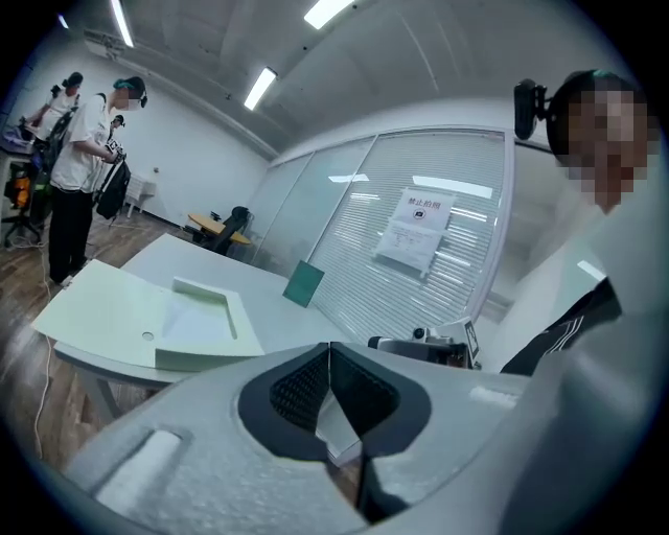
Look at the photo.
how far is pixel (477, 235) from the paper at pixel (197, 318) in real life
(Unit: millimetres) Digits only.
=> 1204
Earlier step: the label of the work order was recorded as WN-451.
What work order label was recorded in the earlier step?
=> The recorded work order label was WN-451.
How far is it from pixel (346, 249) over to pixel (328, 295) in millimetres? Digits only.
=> 350
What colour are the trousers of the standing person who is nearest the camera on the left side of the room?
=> The trousers are black.
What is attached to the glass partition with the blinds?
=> A white printed notice is attached to the glass partition.
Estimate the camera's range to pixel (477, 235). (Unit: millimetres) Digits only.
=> 622
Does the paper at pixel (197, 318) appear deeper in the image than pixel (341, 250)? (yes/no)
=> no
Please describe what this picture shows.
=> The picture shows a wide-angle view from a gripper in an office-like room, with an open pale container on a white table, a glass partition with blinds, and several people wearing head-mounted gear.
